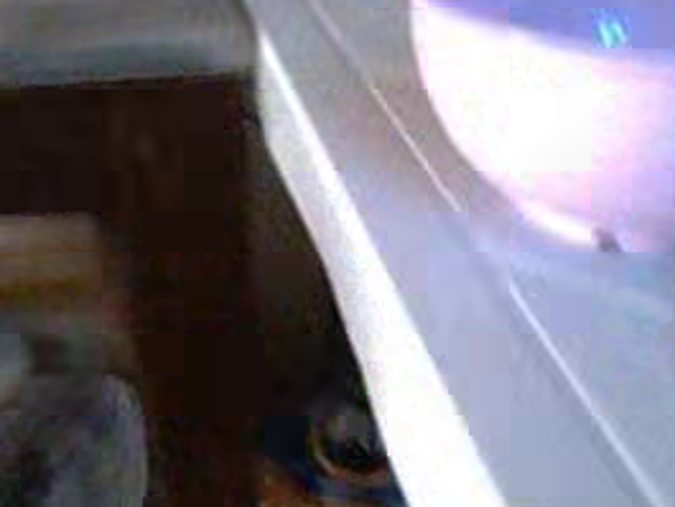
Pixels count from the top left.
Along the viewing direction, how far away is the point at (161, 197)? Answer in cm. about 51 centimetres
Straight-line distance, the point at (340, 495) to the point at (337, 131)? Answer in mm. about 553 millimetres
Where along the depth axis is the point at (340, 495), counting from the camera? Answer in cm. about 87 centimetres
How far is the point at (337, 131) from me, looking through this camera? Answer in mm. about 380 millimetres
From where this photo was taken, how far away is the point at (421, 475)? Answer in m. about 0.26 metres
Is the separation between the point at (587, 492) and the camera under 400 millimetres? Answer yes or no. yes
